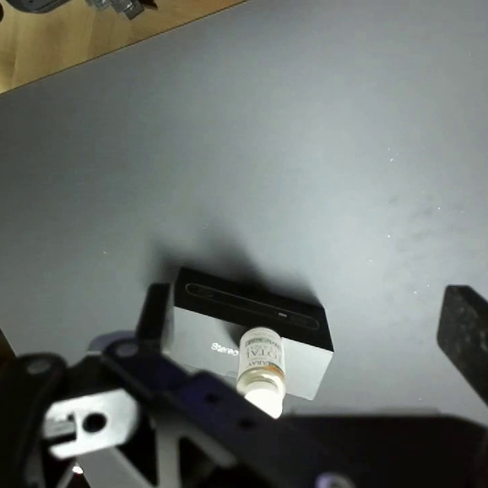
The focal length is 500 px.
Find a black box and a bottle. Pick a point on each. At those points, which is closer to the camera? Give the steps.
Black box: at (251, 305), depth ~ 61.6 cm
Bottle: at (261, 359), depth ~ 50.5 cm
Comparison: 50.5 < 61.6
Answer: bottle
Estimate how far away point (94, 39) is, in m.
1.30
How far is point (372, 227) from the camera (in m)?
0.62
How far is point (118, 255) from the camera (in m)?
0.66
